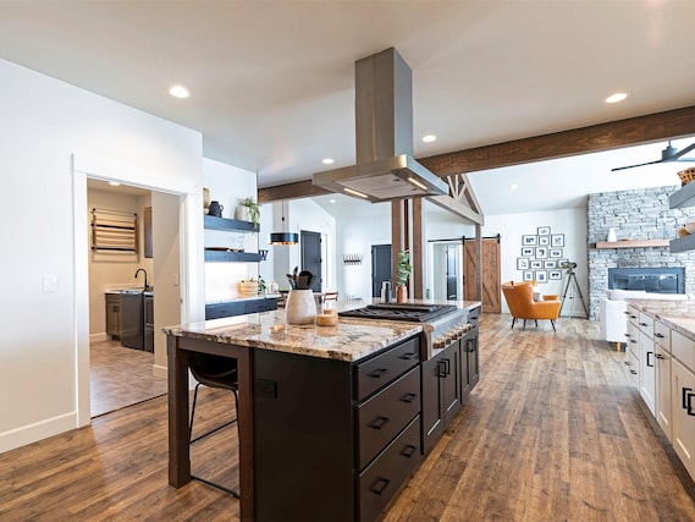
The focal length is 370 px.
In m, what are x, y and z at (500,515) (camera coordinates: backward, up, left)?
(-1.81, -1.22, -0.73)

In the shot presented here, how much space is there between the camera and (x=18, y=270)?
7.94 feet

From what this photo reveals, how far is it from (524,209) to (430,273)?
2.82 m

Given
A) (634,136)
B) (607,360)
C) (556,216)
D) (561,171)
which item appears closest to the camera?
(634,136)

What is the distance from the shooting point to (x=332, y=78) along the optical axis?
2748 mm

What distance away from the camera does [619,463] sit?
7.54ft

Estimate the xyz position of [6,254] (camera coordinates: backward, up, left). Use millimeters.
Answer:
(-2360, 41, 2256)

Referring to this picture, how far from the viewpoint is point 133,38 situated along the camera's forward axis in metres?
2.17

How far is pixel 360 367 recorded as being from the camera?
1.51 meters

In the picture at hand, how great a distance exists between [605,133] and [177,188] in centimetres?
422

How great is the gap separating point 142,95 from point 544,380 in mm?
4604

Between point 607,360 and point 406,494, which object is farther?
point 607,360

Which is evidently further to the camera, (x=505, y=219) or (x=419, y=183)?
(x=505, y=219)

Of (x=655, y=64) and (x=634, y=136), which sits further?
(x=634, y=136)

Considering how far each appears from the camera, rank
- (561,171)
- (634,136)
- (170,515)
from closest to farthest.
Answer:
(170,515) → (634,136) → (561,171)

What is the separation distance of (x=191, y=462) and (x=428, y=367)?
60.9 inches

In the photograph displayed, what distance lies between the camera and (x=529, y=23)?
217cm

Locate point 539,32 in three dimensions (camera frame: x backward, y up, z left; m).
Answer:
(-2.25, 1.36, -1.14)

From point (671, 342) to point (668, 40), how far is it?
1.85 m

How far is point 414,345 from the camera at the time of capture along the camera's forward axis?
206 centimetres

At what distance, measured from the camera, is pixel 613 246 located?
807 cm

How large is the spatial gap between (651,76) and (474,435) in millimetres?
2934

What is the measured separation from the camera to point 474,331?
130 inches
